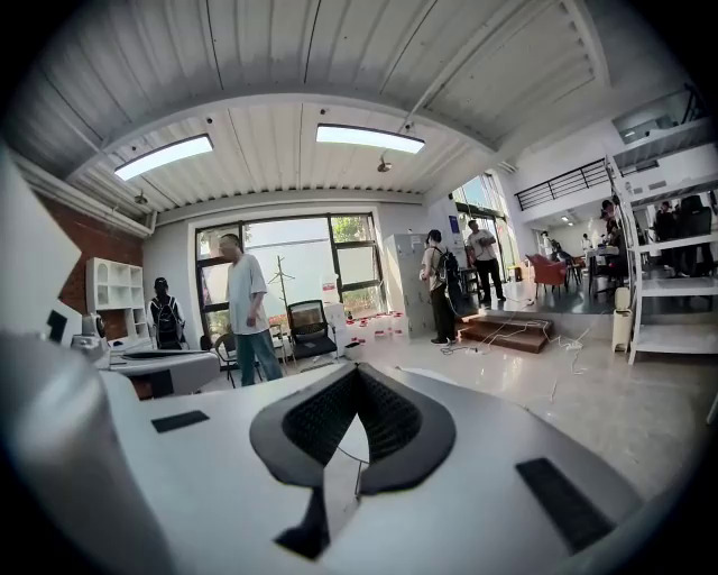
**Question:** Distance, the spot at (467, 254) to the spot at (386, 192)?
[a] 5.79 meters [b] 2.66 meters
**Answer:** [b] 2.66 meters

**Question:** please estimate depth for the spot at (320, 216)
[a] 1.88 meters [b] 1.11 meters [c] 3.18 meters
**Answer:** [c] 3.18 meters

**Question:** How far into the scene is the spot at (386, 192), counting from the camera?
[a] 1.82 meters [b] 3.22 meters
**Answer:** [b] 3.22 meters

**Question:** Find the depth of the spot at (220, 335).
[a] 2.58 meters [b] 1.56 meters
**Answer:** [a] 2.58 meters

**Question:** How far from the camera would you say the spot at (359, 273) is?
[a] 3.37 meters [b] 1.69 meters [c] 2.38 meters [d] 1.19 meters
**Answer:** [a] 3.37 meters

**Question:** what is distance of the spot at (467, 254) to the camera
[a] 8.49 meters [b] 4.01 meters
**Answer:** [b] 4.01 meters

